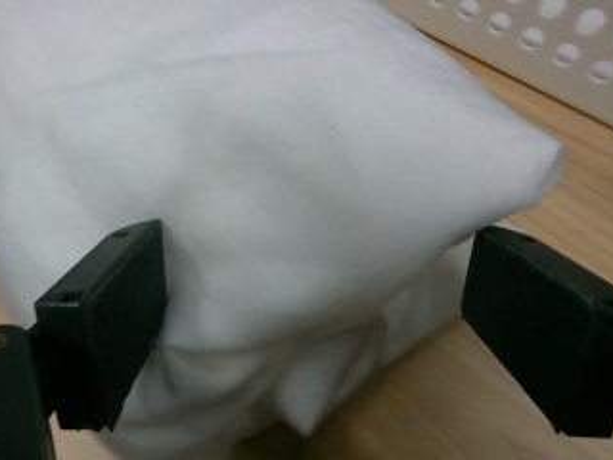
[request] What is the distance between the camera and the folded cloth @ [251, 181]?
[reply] 4.1 inches
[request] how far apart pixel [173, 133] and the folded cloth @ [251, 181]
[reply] 1.2 inches
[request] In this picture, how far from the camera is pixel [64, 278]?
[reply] 2.8 inches
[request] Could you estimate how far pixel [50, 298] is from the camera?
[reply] 2.5 inches
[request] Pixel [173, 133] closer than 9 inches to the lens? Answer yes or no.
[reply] Yes
